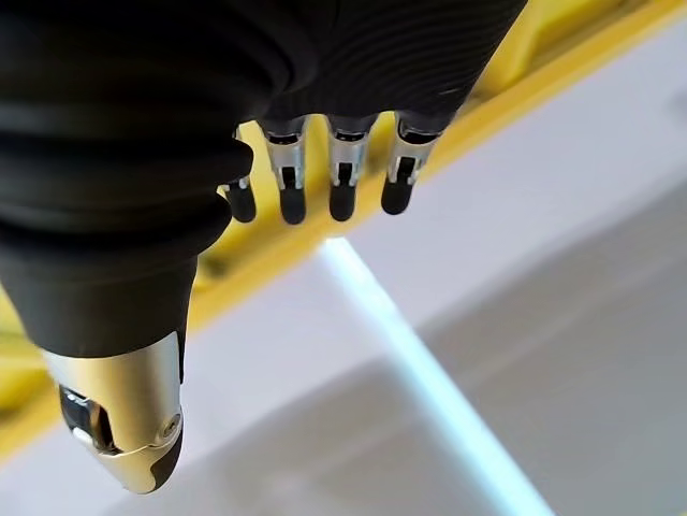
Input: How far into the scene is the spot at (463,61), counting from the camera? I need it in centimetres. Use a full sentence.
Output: The spot at (463,61) has a depth from the camera of 7.1 cm.
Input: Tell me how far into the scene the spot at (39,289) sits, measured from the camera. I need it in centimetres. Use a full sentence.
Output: The camera depth at the spot at (39,289) is 5.3 cm.
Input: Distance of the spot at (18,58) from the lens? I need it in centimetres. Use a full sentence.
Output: The spot at (18,58) has a depth from the camera of 3.6 cm.
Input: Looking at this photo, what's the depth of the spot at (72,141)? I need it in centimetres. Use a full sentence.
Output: The distance from the camera to the spot at (72,141) is 4.3 cm.
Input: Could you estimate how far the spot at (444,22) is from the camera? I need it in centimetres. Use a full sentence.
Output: The spot at (444,22) sits 6.1 cm from the camera.
